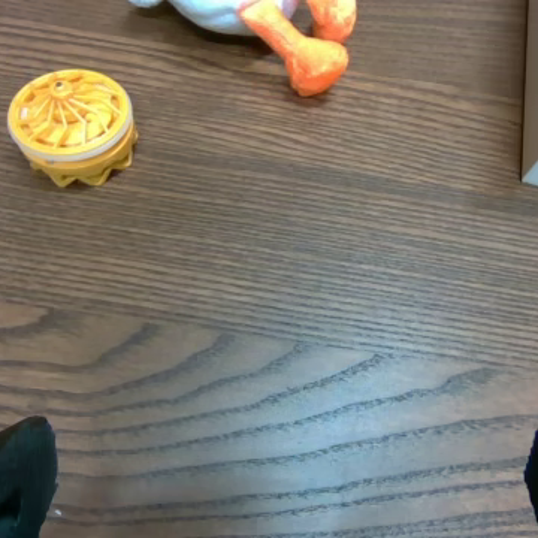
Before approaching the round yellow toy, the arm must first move 3.6 in to the left and 1.5 in up.
